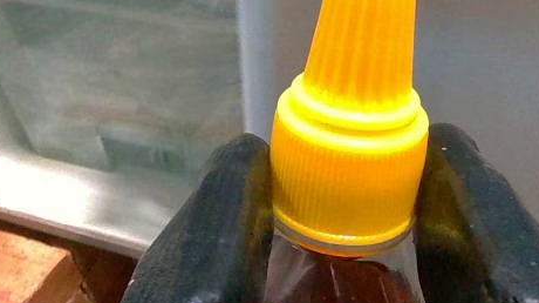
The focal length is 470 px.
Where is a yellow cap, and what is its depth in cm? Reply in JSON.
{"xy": [352, 122], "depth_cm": 7.1}
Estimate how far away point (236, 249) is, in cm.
6.2
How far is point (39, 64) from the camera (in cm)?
49.8
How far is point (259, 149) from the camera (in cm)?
8.2
